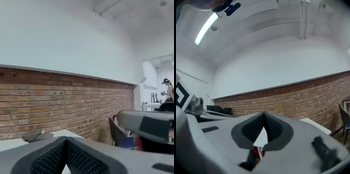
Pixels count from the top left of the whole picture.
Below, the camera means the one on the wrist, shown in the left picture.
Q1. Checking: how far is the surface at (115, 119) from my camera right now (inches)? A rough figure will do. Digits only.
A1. 75

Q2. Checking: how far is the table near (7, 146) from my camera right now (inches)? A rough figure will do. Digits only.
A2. 22

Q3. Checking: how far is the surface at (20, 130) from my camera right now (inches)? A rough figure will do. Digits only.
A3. 29

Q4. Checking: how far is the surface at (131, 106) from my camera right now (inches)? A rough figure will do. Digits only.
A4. 107

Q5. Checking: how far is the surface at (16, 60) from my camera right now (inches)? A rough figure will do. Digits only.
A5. 26

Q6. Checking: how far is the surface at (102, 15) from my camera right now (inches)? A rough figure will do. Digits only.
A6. 75

